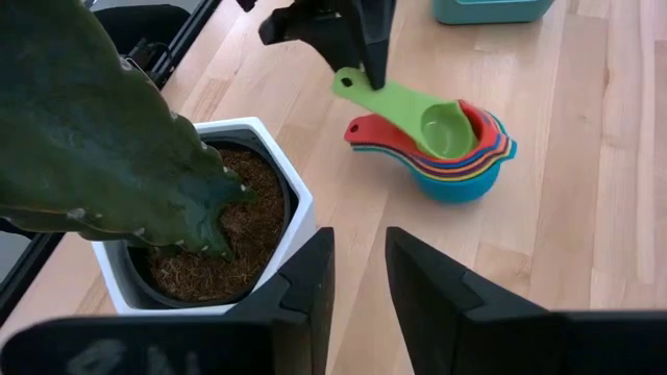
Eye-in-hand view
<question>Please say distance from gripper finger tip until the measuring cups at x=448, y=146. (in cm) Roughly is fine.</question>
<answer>20cm.</answer>
